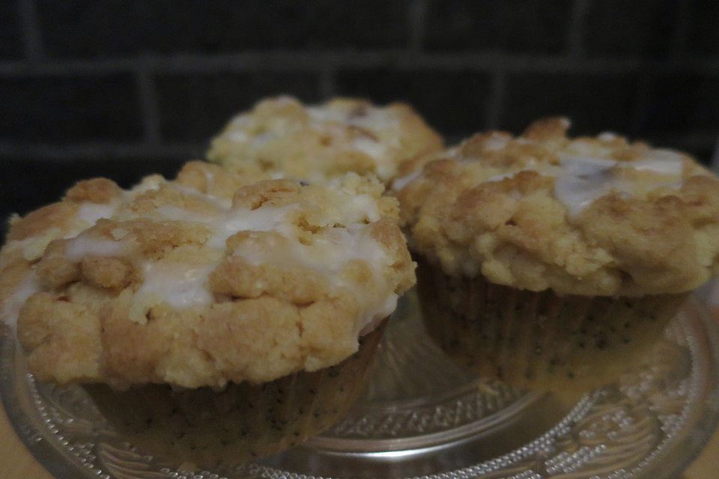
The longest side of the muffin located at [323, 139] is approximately 0.076 meters.
